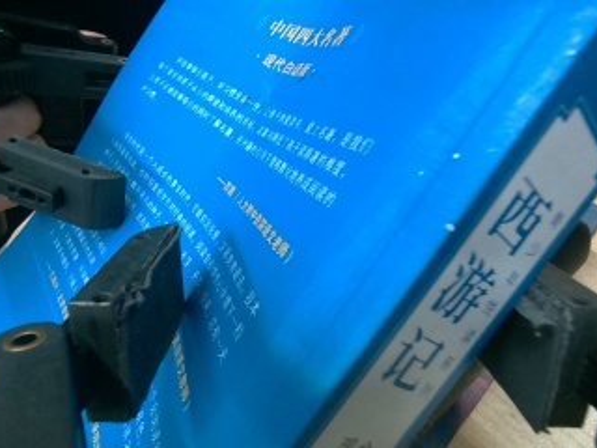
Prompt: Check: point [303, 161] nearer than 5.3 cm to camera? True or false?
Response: false

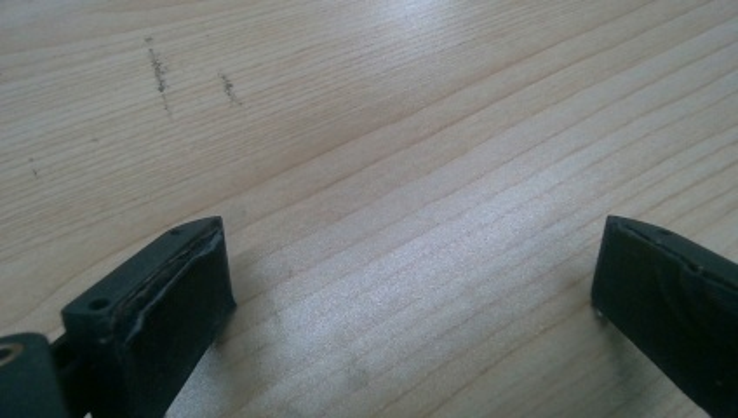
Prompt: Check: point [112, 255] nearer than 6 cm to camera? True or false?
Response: false

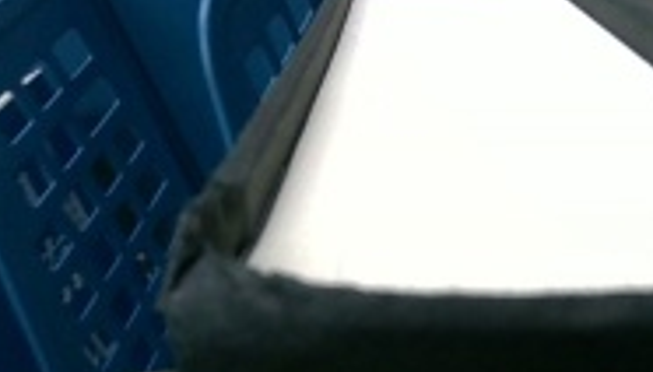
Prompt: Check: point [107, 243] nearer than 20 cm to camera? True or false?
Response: false

